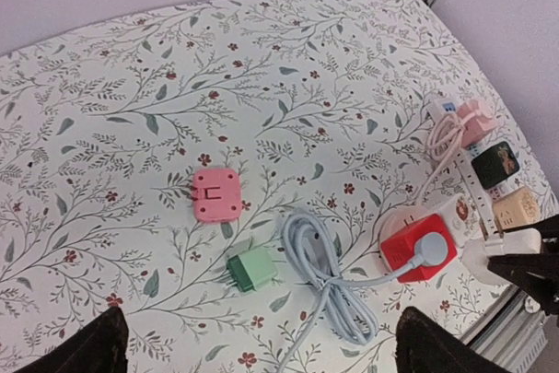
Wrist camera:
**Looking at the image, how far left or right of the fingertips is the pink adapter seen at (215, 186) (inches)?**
2 in to the left

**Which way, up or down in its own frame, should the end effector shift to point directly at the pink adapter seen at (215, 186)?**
down

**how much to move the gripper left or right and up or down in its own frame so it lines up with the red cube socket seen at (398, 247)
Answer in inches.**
6 in to the right, 5 in down

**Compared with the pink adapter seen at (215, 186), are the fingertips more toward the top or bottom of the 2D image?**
bottom

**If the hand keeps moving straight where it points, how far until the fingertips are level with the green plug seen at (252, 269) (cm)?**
roughly 19 cm

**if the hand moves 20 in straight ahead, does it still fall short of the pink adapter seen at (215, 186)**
no

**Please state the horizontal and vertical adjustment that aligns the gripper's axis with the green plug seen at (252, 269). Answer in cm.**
1 cm to the left, 15 cm down

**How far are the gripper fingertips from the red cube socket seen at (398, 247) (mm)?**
roughly 282 mm

